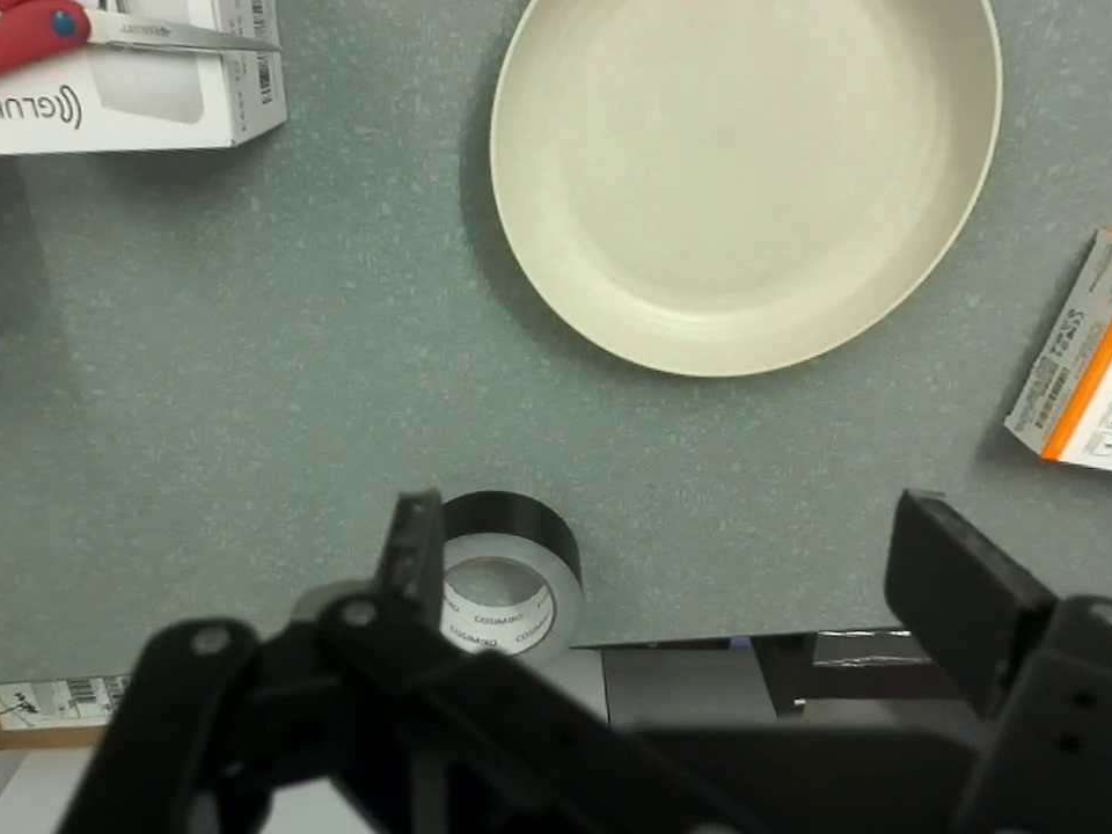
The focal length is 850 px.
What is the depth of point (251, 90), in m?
0.406
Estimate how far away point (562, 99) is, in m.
0.449
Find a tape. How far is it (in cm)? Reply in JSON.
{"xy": [518, 519], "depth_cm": 53.8}
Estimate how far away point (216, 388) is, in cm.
54.0
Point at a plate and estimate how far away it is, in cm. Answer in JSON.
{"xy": [739, 173], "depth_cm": 46.3}
